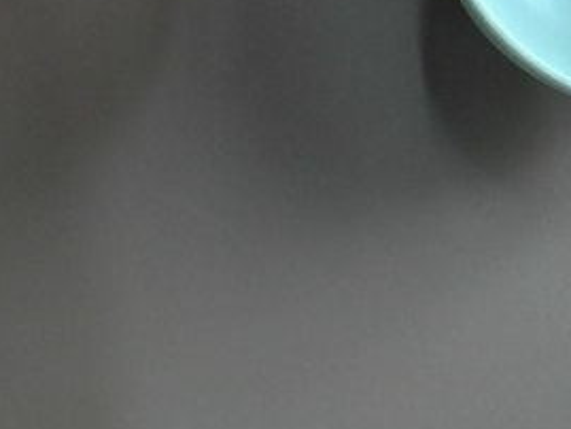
pixel [230, 357] camera range (inches): 12.5
depth reading for pixel [487, 49] (inches): 12.7
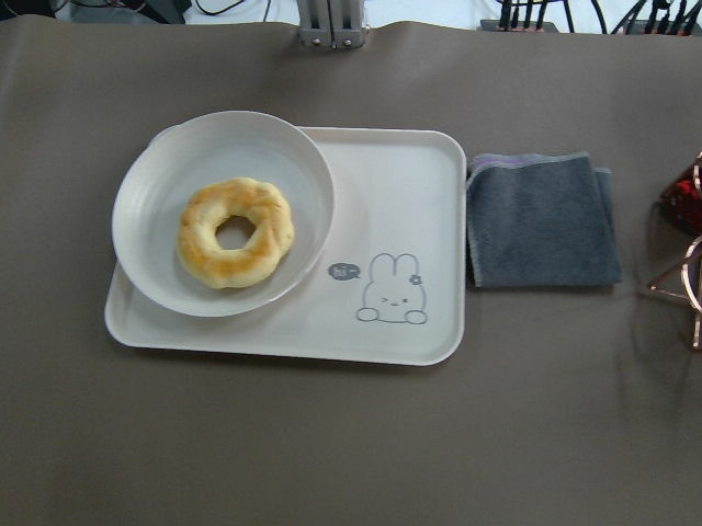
pixel [470, 262] camera range (inches): 17.4
depth reading for pixel [331, 70] (inches): 20.6
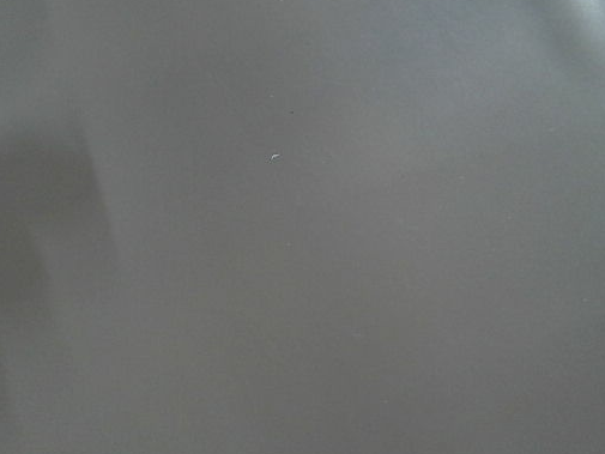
pixel [376, 112] camera range (inches): 19.1
depth reading for pixel [145, 328] (inches): 16.7
